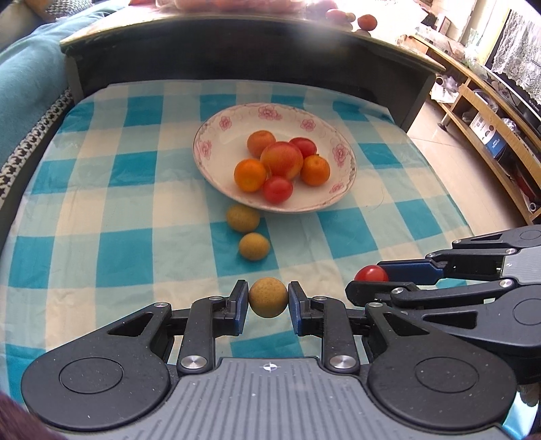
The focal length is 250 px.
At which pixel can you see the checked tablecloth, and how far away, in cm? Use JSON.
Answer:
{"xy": [118, 210], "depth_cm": 22.5}

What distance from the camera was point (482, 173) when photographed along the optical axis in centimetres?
96.8

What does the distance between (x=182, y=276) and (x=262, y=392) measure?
172 millimetres

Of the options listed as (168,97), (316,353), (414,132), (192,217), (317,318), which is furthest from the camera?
(414,132)

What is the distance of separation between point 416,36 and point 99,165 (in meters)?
1.80

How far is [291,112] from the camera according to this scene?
31.9 centimetres

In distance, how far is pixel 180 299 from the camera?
19.4cm

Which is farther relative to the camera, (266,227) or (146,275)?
(266,227)

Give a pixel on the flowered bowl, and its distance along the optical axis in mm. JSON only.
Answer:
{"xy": [216, 135], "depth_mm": 284}

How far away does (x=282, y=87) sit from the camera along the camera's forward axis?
0.35 m

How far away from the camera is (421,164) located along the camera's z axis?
345mm

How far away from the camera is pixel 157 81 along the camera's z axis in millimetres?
298

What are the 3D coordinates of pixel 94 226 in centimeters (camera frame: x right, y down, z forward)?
(-17.5, -0.3, 20.8)

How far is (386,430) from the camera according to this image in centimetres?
3.5

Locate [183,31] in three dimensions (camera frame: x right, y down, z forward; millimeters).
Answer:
(-113, -259, 240)

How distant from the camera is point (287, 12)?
27.9 centimetres

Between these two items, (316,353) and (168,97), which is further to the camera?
(168,97)

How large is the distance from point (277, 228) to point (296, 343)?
0.11m

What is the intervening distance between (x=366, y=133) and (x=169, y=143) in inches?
11.79
